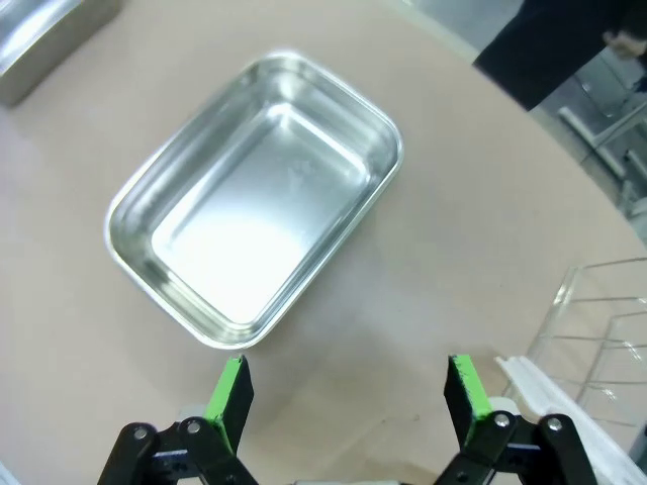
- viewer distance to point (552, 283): 287 mm
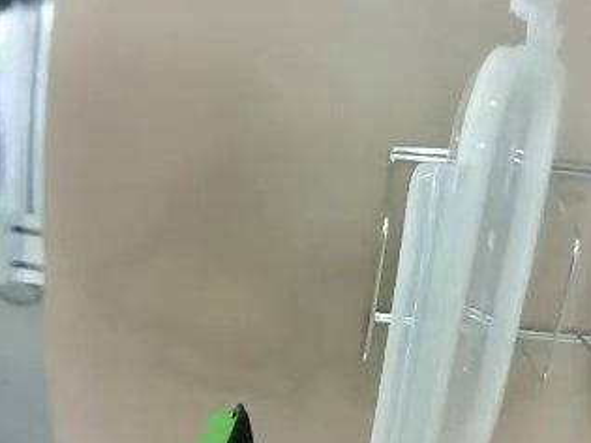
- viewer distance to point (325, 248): 351 mm
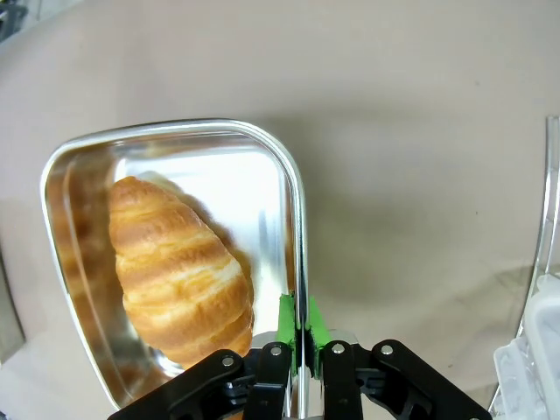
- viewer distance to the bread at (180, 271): 145 mm
